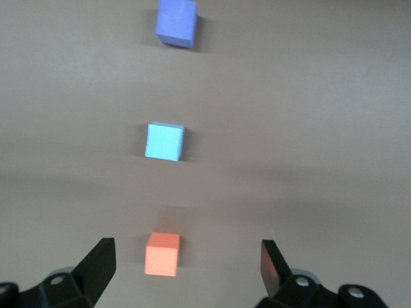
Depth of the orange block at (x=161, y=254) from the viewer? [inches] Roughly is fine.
about 20 in
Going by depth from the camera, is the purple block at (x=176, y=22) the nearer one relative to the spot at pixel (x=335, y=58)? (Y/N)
Y
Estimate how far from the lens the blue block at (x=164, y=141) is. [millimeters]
about 448 mm
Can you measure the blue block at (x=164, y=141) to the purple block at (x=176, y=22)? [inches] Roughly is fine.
about 8 in
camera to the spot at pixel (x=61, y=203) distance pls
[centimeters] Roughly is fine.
about 53 cm
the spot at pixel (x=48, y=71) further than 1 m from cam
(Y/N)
N
